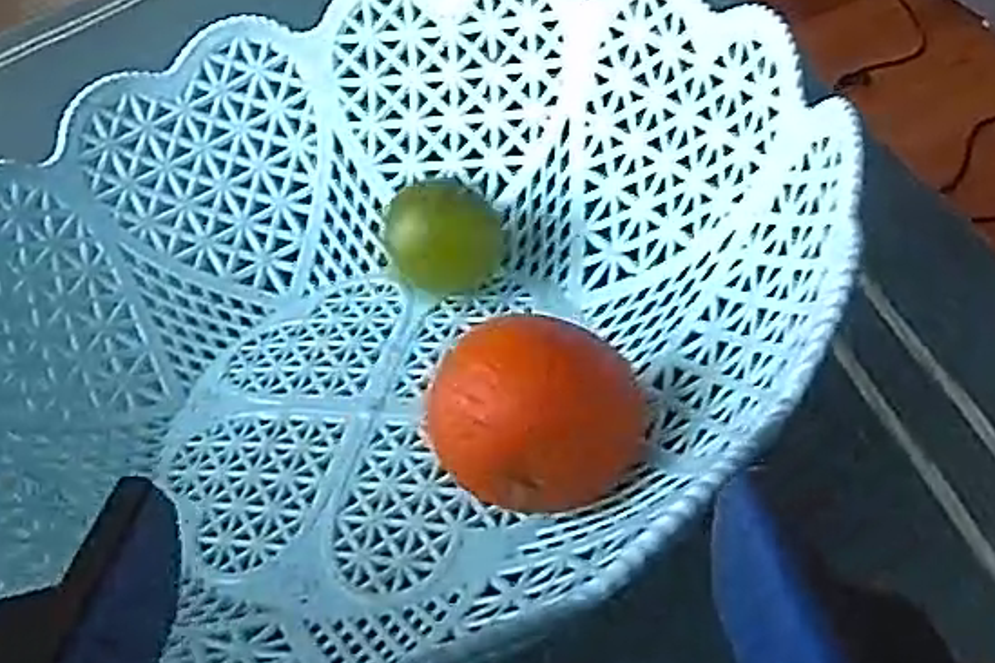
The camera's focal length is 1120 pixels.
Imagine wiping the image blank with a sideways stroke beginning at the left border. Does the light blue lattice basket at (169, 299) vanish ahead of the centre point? yes
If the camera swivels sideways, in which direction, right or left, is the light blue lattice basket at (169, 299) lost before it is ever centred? right
